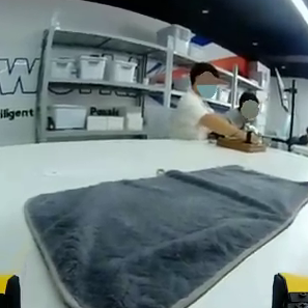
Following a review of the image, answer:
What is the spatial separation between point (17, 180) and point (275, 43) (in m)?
5.109

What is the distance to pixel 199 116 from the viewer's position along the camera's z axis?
1.576 meters

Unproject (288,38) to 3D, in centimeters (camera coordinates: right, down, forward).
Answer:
(276.6, -246.1, 345.0)

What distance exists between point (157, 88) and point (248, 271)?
2646 mm

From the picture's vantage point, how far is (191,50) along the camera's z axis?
3.071 m

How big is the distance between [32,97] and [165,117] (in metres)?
1.671

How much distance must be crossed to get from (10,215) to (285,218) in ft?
1.605

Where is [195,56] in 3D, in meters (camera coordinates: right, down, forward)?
(0.643, -1.515, 3.127)

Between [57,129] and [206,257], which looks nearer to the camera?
[206,257]

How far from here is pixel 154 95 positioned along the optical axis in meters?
3.373

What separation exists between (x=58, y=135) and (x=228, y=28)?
3527 millimetres

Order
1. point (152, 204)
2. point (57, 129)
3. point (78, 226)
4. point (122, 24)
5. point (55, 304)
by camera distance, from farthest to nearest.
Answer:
point (122, 24) → point (57, 129) → point (152, 204) → point (78, 226) → point (55, 304)

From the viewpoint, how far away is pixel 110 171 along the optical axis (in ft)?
1.964

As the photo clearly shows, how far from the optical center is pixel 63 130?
2.233 metres

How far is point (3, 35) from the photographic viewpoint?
76.34 inches

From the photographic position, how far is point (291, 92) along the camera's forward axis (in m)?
1.920

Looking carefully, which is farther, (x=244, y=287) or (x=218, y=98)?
(x=218, y=98)

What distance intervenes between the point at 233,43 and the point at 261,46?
0.697 metres

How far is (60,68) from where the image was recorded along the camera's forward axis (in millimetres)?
2105

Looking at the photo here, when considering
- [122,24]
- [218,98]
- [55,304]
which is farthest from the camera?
[218,98]

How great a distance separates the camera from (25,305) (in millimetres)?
134

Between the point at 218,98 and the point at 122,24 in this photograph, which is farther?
the point at 218,98

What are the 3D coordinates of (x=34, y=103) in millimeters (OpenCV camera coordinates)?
(-1452, -667, 2386)
